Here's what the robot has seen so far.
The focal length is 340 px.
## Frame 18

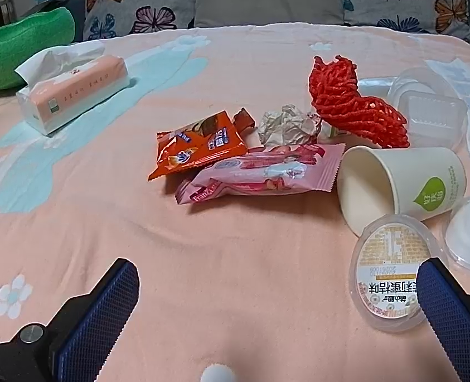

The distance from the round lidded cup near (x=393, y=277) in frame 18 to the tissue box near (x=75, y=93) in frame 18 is 44.1 cm.
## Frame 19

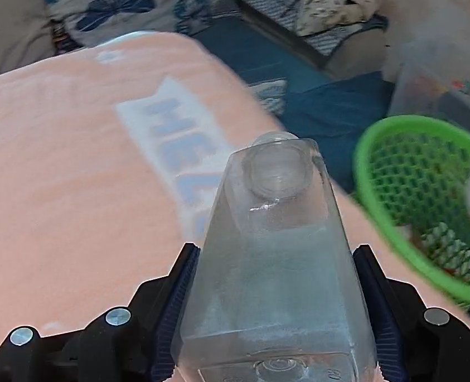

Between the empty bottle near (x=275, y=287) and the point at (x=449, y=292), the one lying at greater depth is the point at (x=449, y=292).
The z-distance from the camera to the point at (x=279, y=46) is 112.3 cm.
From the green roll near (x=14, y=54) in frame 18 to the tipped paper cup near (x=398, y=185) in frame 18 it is 62.3 cm.
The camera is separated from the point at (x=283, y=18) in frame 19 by 103.9 cm.
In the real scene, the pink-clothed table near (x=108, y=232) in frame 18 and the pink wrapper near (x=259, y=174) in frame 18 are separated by 13.7 cm, point to point.
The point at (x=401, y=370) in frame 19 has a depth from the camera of 6.4 cm.
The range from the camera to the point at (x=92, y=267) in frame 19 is 25.5 cm.
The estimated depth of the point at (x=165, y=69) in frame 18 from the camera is 53.8 cm.
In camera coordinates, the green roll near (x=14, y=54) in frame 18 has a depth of 48.4 cm.
